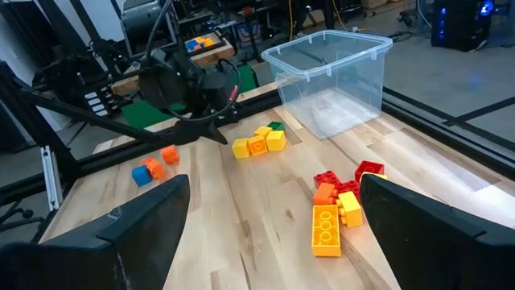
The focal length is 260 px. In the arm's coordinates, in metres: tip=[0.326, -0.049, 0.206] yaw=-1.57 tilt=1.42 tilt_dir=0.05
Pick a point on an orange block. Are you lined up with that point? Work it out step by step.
Orange block: at (326, 193)
Where the gripper would land if lowered straight down: below the image
Error right in the image ≈ 0.037 m
Error up in the image ≈ 0.190 m
Image right, in the arm's axes = (cos(yaw), sin(yaw)) = (cos(-1.57), sin(-1.57)) = (0.001, -1.000)
Image up, in the arm's axes = (-sin(yaw), cos(yaw)) = (1.000, 0.001)
Move = error right × image right + error up × image up = 0.037 × (0.001, -1.000) + 0.190 × (1.000, 0.001) = (0.190, -0.037) m
Target = tip + move = (0.326, -0.049) + (0.190, -0.037) = (0.516, -0.086) m
Length of the move = √(0.190² + (-0.037)²) = 0.194 m
Lined up (within 0.02 m)? 0.194 ≥ 0.02, so no
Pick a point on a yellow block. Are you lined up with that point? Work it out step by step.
Yellow block: at (326, 248)
Where the gripper would land if lowered straight down: below the image
Error right in the image ≈ 0.019 m
Error up in the image ≈ 0.117 m
Image right, in the arm's axes = (cos(yaw), sin(yaw)) = (cos(-1.57), sin(-1.57)) = (0.001, -1.000)
Image up, in the arm's axes = (-sin(yaw), cos(yaw)) = (1.000, 0.001)
Move = error right × image right + error up × image up = 0.019 × (0.001, -1.000) + 0.117 × (1.000, 0.001) = (0.117, -0.019) m
Target = tip + move = (0.326, -0.049) + (0.117, -0.019) = (0.443, -0.068) m
Length of the move = √(0.117² + (-0.019)²) = 0.119 m
Lined up (within 0.02 m)? 0.119 ≥ 0.02, so no
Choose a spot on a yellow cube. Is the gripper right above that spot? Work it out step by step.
Yellow cube: at (276, 139)
Where the gripper would land if lowered straight down: below the image
Error right in the image ≈ -0.022 m
Error up in the image ≈ 0.367 m
Image right, in the arm's axes = (cos(yaw), sin(yaw)) = (cos(-1.57), sin(-1.57)) = (0.001, -1.000)
Image up, in the arm's axes = (-sin(yaw), cos(yaw)) = (1.000, 0.001)
Move = error right × image right + error up × image up = -0.022 × (0.001, -1.000) + 0.367 × (1.000, 0.001) = (0.367, 0.022) m
Target = tip + move = (0.326, -0.049) + (0.367, 0.022) = (0.693, -0.027) m
Length of the move = √(0.367² + 0.022²) = 0.368 m
Lined up (within 0.02 m)? 0.368 ≥ 0.02, so no
